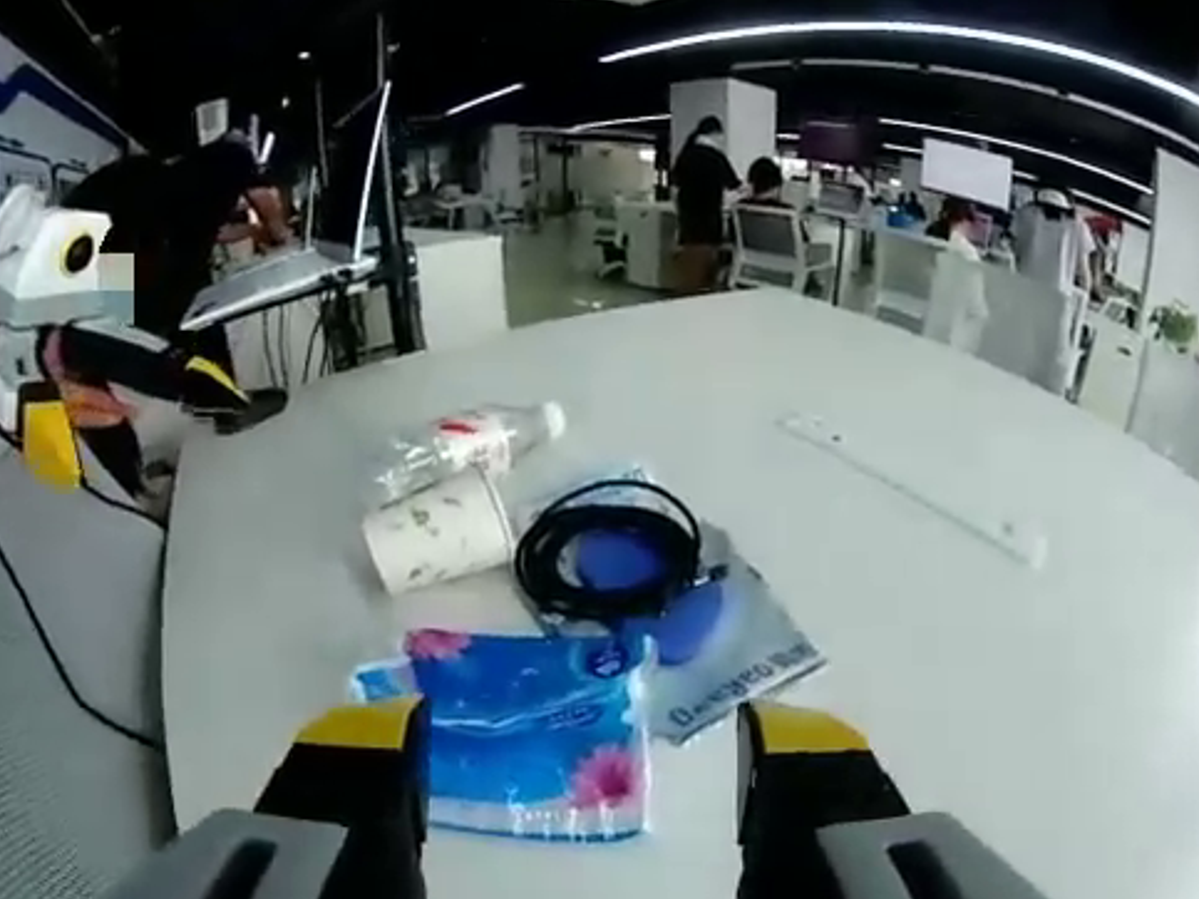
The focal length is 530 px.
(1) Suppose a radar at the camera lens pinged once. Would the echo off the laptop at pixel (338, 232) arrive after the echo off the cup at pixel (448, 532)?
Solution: Yes
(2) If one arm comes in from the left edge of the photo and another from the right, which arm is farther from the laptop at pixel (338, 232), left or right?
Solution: Right
